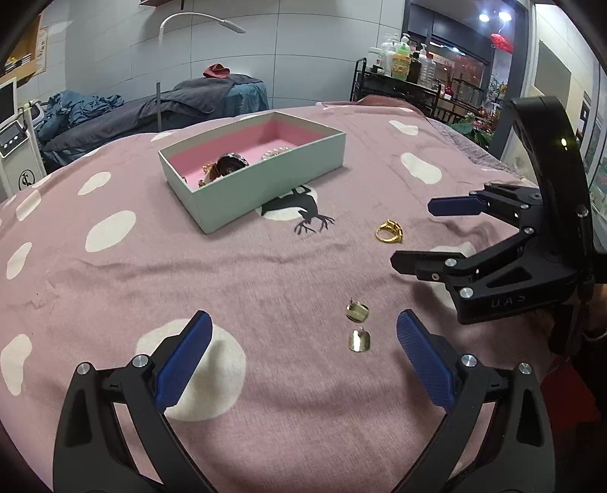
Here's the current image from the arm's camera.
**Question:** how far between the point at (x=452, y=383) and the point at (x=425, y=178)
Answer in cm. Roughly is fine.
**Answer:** 28 cm.

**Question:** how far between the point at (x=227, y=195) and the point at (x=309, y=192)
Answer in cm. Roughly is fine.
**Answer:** 9 cm.

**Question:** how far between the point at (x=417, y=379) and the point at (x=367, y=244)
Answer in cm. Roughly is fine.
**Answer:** 12 cm.

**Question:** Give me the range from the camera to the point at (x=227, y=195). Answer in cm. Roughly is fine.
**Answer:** 20 cm.

